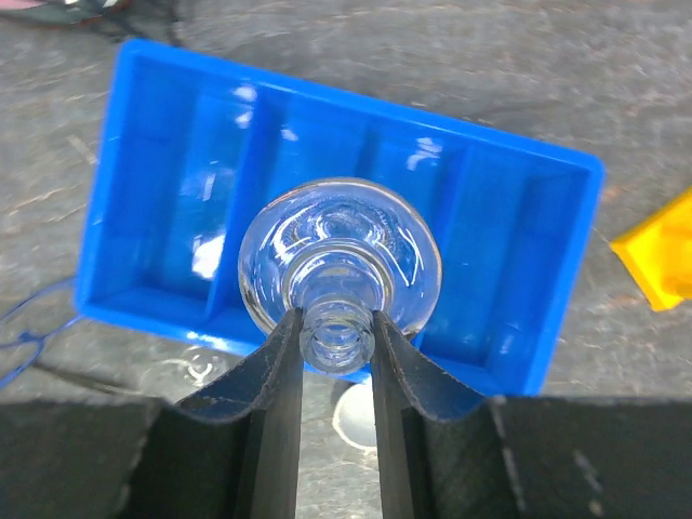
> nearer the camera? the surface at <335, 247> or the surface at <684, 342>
The surface at <335, 247>
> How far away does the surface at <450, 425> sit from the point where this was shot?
4.3 centimeters
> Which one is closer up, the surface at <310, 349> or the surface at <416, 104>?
The surface at <310, 349>
